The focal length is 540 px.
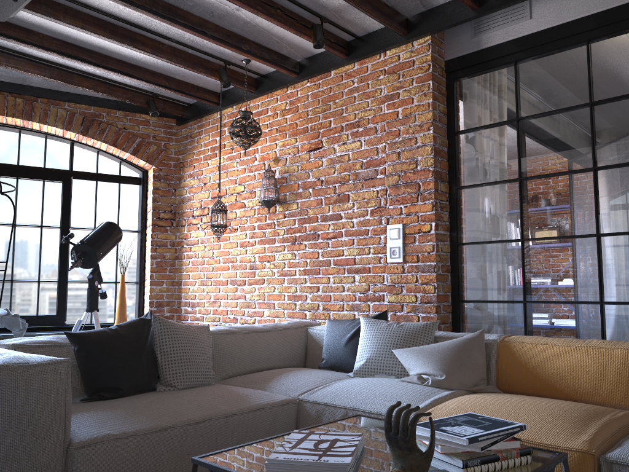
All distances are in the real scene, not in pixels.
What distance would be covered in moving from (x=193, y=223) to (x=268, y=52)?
6.23 feet

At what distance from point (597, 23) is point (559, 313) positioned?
1.66 metres

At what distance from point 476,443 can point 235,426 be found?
124cm

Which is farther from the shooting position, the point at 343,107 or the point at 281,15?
the point at 343,107

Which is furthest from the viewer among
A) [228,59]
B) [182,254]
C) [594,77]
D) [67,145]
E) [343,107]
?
[67,145]

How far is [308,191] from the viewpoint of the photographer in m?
4.28

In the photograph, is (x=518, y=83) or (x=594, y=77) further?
(x=518, y=83)

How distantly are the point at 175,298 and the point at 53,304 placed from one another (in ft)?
124

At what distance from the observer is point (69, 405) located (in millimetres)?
1871

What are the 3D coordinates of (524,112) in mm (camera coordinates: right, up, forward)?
(1298, 785, 3360)

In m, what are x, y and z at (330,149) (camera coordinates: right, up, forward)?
(0.12, 0.68, 4.15)

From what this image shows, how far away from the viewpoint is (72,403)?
2442 millimetres

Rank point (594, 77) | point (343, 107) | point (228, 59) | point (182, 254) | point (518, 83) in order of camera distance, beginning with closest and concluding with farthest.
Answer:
point (594, 77) < point (518, 83) < point (343, 107) < point (228, 59) < point (182, 254)

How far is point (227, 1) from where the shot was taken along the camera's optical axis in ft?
11.5

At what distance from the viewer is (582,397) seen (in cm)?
249

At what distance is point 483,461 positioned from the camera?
54.7 inches

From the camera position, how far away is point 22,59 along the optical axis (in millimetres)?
4298

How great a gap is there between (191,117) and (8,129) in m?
1.68

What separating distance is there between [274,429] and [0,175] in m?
3.95

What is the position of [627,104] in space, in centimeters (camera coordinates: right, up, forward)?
(171, 74, 298)

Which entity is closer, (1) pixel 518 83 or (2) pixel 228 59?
(1) pixel 518 83

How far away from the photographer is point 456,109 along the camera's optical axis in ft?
12.1

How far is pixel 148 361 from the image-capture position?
8.68ft
